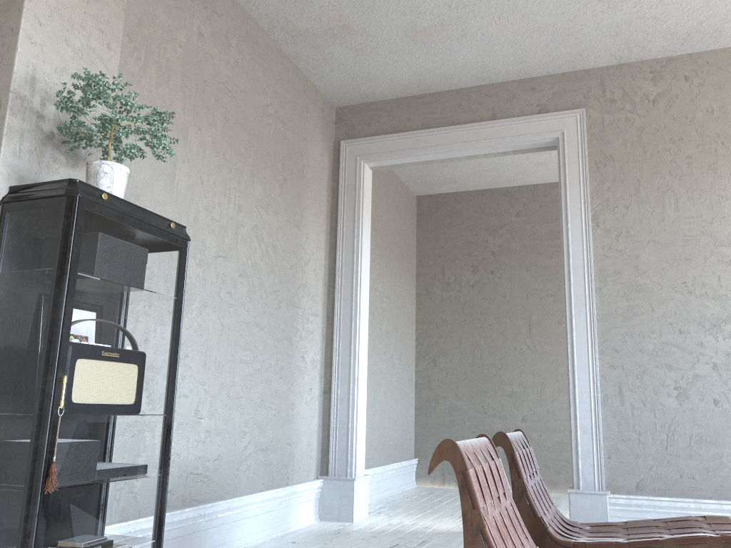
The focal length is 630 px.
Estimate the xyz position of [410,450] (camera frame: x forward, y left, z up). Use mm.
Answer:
(6785, -186, -1896)

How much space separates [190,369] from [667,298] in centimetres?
303

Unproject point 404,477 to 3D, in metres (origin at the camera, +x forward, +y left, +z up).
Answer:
(6.51, -0.12, -2.09)

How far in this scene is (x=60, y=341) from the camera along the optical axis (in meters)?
1.82

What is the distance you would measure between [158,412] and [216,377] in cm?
138

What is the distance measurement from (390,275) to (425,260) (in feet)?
3.06

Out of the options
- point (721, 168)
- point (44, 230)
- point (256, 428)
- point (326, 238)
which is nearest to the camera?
point (44, 230)

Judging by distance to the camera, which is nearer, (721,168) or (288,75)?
(721,168)

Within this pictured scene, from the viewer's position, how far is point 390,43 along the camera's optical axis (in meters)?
4.42

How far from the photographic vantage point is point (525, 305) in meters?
6.84

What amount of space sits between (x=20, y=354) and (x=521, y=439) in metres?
2.01

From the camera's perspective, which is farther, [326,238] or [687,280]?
[326,238]

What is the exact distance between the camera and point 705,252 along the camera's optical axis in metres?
4.17

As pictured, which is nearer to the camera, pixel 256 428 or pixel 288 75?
pixel 256 428

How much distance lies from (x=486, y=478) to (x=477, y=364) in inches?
199

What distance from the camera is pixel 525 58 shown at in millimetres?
4586

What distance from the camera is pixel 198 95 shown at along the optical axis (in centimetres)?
355

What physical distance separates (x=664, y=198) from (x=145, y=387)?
3589 mm

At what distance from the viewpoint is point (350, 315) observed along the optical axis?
4.89 metres

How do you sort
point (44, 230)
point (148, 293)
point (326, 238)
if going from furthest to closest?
point (326, 238)
point (148, 293)
point (44, 230)

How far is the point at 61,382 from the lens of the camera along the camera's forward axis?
1.81 meters

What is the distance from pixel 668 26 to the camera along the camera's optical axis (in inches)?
164

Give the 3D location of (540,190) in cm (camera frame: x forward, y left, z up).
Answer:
(705, -164, 93)
